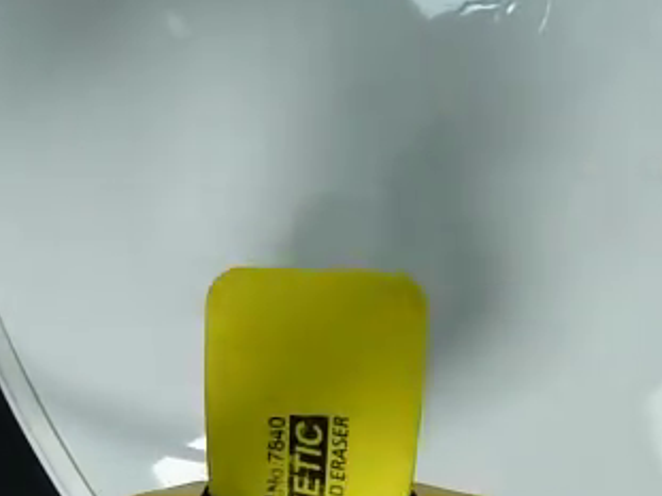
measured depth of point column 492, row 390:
17.2 cm
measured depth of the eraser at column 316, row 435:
8.4 cm
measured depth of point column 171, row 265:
17.2 cm
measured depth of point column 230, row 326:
8.6 cm
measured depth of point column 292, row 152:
18.0 cm
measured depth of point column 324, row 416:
8.4 cm
